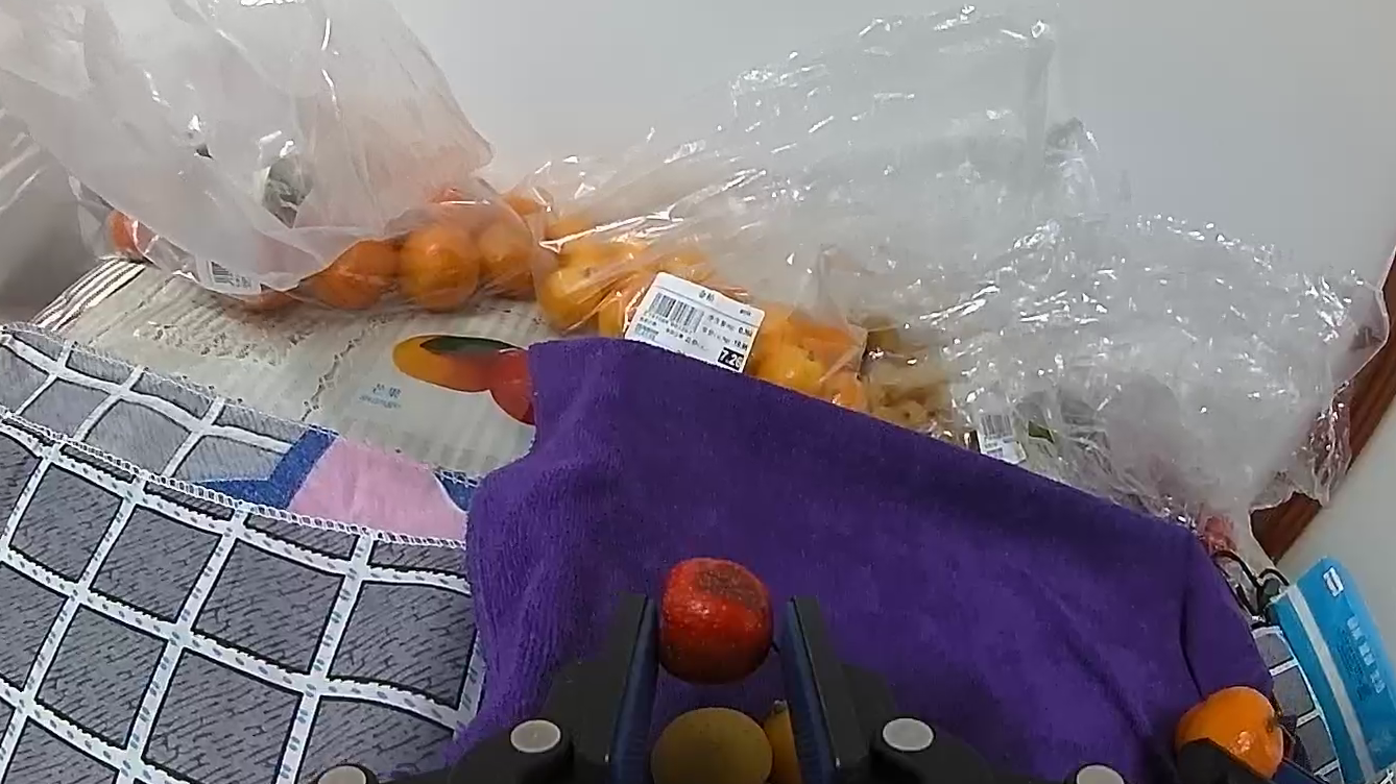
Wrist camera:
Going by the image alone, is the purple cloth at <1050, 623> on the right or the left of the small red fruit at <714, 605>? right
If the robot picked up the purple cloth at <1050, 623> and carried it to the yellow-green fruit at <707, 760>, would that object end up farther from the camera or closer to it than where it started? closer
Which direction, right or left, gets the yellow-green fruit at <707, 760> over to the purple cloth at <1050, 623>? right
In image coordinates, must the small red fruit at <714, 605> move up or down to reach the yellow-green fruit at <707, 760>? down
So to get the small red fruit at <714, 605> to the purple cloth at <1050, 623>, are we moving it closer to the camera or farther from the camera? farther
